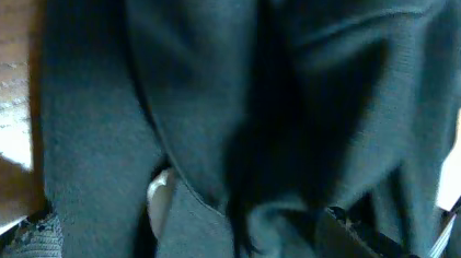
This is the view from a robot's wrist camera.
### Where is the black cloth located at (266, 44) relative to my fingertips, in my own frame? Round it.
1 in right, 1 in up, 2 in forward

